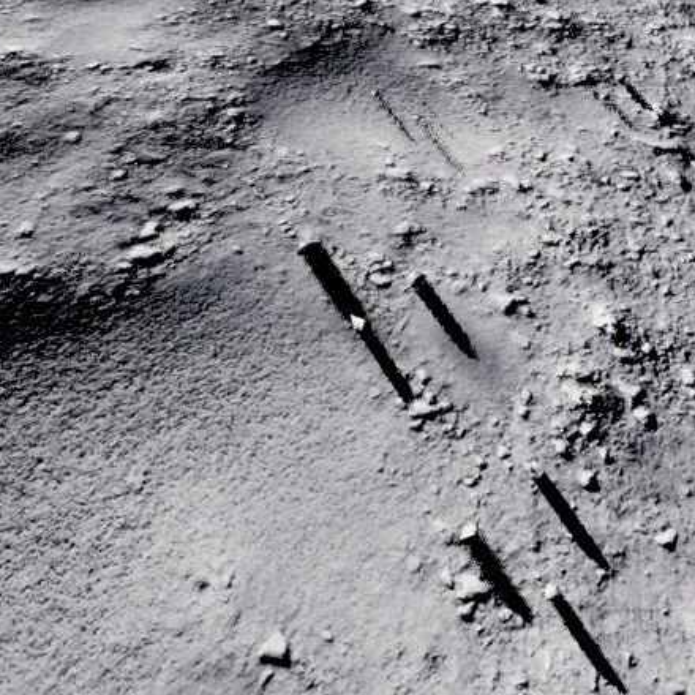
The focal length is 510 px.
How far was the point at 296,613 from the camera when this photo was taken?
0.96 metres

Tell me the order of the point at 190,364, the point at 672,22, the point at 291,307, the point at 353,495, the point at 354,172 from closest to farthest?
the point at 353,495, the point at 190,364, the point at 291,307, the point at 354,172, the point at 672,22

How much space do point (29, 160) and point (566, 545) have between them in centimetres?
177

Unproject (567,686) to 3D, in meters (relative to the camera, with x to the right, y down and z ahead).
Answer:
(0.38, 0.59, 0.99)

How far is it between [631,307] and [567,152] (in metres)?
0.73

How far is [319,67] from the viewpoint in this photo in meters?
2.00

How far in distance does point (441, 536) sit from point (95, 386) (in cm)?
81

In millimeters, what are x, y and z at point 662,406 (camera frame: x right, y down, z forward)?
(777, 139, 1359)

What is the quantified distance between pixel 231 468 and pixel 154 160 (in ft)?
3.43

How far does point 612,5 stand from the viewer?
2.82 metres

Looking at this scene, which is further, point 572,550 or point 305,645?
point 572,550

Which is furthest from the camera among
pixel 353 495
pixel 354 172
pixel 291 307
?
pixel 354 172

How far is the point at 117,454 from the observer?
1.04m

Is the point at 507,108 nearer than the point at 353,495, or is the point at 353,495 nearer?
the point at 353,495

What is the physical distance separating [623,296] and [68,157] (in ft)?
5.72

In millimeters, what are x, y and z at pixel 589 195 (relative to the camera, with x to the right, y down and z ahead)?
(833, -539, 1801)

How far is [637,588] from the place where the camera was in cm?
110

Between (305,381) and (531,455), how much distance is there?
1.77 feet

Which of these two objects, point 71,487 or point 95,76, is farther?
point 95,76

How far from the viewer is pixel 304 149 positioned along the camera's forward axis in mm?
1689

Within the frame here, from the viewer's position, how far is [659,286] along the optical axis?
1.60m

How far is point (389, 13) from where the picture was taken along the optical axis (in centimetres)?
235

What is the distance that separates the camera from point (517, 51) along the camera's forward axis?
2338 mm
